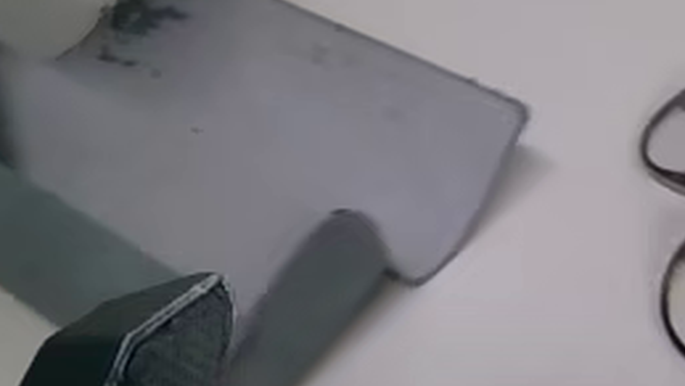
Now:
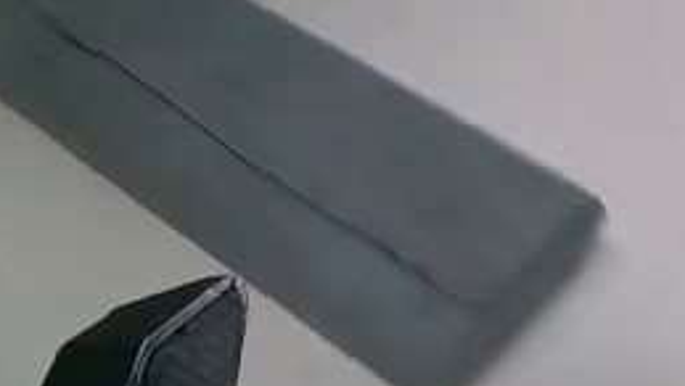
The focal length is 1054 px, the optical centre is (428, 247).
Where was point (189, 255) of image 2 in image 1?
hidden
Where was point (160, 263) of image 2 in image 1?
hidden
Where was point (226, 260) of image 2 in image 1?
hidden
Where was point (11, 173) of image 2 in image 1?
out of view
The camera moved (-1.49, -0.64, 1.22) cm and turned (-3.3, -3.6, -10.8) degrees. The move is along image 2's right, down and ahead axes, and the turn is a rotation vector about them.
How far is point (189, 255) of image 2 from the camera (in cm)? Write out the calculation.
Same point in image 1: hidden, so can't triangulate
Depth ≈ 24.2 cm
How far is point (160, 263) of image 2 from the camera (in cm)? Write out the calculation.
Same point in image 1: hidden, so can't triangulate
Depth ≈ 24.0 cm
